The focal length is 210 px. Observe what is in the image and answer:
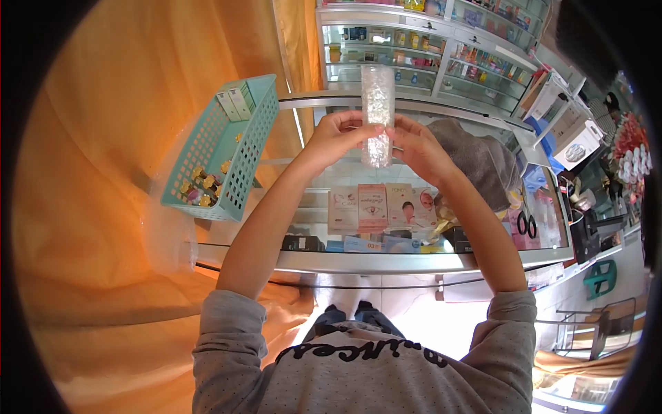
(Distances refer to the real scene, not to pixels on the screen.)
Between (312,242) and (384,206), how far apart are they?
213 mm

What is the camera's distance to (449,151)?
0.30 meters

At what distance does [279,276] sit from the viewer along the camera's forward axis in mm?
1056

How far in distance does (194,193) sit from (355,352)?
347 mm

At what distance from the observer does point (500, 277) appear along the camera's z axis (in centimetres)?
23.3

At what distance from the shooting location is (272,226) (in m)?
0.26

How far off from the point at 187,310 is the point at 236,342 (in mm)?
173

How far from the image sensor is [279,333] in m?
0.75

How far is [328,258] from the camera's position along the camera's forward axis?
63.0 cm

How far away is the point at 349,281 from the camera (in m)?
1.26

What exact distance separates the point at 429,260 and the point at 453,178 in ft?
1.33

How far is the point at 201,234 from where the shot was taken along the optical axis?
1.743ft

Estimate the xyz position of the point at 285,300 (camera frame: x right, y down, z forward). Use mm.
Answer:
(-244, 373, 967)

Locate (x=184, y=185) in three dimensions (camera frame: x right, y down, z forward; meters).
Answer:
(-0.256, -0.065, 0.290)

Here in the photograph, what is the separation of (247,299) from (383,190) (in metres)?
0.41

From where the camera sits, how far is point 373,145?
27.5cm

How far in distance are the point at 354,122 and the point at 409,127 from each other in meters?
0.09

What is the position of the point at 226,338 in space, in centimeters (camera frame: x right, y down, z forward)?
(-12.2, 12.7, 18.9)
